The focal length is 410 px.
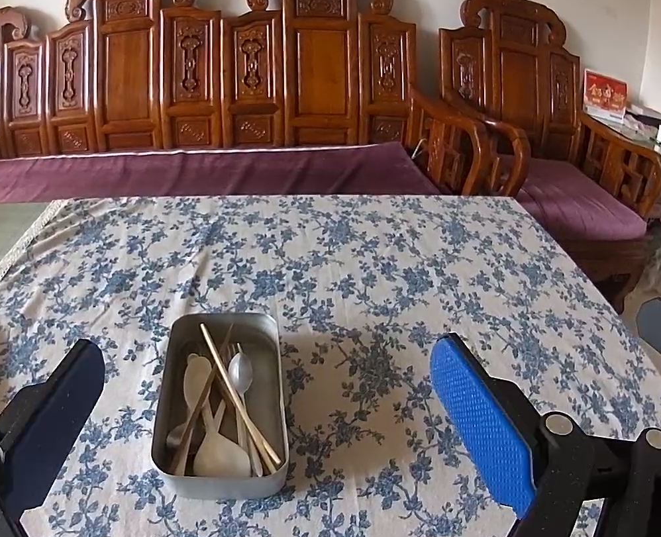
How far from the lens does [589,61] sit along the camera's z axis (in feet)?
4.631

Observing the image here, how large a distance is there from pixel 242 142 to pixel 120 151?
0.451 metres

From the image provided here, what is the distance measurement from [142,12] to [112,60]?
0.684 ft

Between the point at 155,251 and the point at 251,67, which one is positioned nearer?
the point at 155,251

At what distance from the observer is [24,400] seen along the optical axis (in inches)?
2.77

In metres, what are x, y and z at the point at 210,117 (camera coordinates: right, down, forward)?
(-0.412, -0.526, 1.307)

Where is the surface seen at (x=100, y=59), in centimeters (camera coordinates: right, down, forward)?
(-81.6, -75.0, 115.8)

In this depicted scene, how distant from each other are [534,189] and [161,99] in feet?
4.255

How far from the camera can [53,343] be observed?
1.452ft

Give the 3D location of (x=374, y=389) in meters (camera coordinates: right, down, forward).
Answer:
(0.053, 0.140, 0.457)

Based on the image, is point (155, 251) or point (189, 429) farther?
point (155, 251)

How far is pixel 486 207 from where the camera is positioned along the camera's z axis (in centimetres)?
85.6

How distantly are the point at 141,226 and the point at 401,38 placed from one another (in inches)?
44.62

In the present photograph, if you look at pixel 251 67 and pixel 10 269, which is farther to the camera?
pixel 251 67

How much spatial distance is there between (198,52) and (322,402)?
1.262 meters

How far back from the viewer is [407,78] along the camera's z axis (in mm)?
1342

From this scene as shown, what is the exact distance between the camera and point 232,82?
1.272 metres

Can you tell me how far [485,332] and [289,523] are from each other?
36.4 centimetres

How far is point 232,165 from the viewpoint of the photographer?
47.34 inches

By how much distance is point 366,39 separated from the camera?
1.269 meters

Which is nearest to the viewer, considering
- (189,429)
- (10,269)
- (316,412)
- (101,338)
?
(189,429)

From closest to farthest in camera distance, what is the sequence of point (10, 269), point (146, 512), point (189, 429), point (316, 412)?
point (146, 512) < point (189, 429) < point (316, 412) < point (10, 269)

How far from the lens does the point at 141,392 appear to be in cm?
41.3
